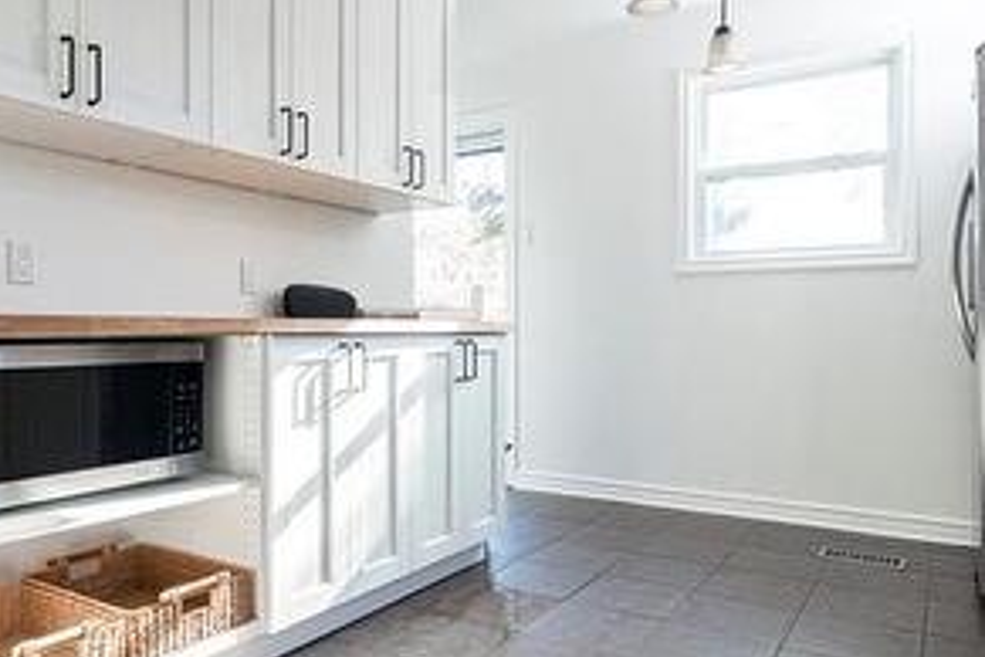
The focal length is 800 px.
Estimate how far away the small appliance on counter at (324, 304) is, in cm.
288.5
